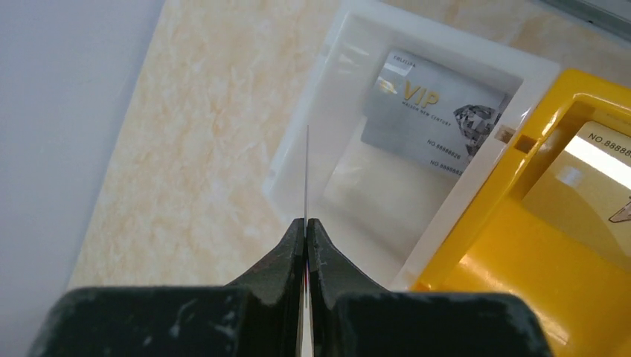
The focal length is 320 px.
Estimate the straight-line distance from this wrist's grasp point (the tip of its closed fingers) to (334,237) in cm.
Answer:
14.7

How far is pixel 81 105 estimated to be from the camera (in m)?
0.432

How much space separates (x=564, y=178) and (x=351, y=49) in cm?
14.6

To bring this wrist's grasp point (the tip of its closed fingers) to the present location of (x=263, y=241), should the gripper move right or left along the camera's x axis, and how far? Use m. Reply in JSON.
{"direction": "left", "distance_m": 0.052}

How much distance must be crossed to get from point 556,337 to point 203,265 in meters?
0.354

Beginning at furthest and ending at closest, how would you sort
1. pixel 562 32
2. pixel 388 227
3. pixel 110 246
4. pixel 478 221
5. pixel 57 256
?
1. pixel 57 256
2. pixel 110 246
3. pixel 388 227
4. pixel 562 32
5. pixel 478 221

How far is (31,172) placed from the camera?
1.461 ft

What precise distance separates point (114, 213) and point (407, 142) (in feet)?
1.594

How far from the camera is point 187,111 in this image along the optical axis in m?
0.399

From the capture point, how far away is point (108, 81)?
1.423 ft

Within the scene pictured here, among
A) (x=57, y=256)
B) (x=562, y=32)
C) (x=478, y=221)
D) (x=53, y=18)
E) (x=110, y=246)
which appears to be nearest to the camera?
(x=478, y=221)

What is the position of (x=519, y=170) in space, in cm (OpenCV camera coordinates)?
(9.4, -0.5, 14.7)

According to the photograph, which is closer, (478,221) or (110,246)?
(478,221)

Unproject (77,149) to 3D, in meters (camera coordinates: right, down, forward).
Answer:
(-0.351, -0.046, 0.470)

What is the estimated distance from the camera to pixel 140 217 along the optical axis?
0.474 meters

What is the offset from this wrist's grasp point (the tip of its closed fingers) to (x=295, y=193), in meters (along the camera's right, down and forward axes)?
(-0.013, -0.011, 0.109)

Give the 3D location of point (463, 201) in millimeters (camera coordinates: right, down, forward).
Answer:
(75, 11, 163)

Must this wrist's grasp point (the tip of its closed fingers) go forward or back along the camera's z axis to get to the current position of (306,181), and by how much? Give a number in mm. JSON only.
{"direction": "forward", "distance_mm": 122}

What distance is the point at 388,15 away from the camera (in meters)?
0.176

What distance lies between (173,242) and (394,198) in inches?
12.44

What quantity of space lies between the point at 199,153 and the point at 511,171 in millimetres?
336

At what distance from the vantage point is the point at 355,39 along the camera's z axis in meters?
0.209

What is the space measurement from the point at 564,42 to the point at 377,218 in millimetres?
170

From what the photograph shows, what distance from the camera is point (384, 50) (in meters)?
0.246

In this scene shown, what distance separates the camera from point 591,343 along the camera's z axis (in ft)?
0.644

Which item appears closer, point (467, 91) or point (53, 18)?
point (467, 91)

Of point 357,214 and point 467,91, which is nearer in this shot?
point 467,91
